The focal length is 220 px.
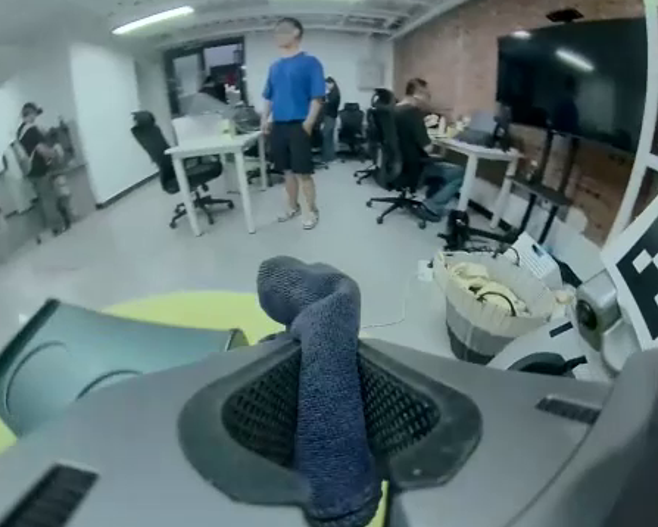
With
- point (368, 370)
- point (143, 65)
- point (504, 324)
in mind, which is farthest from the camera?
point (143, 65)

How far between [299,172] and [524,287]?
1711mm

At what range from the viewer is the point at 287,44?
1.160 m

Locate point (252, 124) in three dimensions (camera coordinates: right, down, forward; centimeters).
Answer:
(-77.4, -138.6, 190.3)

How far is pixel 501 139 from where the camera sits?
1689 millimetres

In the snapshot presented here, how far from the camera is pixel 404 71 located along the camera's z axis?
3338mm

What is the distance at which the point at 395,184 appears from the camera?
1884 mm

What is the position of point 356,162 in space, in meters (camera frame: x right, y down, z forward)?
(0.559, -1.957, 4.048)

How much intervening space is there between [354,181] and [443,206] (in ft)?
4.827

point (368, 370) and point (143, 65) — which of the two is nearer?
point (368, 370)

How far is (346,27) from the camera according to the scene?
281.6 cm

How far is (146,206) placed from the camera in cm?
230.9

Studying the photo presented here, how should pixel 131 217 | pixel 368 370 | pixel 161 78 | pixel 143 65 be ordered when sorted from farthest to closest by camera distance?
1. pixel 161 78
2. pixel 143 65
3. pixel 131 217
4. pixel 368 370

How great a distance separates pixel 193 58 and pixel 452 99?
202.83 inches

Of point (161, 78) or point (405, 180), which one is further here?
point (161, 78)

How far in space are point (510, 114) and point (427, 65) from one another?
2445mm

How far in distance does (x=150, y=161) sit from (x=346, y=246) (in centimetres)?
416.9

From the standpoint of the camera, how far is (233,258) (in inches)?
61.21

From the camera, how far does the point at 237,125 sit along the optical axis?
1.778 meters

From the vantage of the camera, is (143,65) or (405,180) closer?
(405,180)

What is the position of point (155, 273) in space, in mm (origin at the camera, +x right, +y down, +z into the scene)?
(-1255, 106, 1385)

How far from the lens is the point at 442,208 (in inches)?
77.93

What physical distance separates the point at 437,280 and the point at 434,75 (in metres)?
3.321
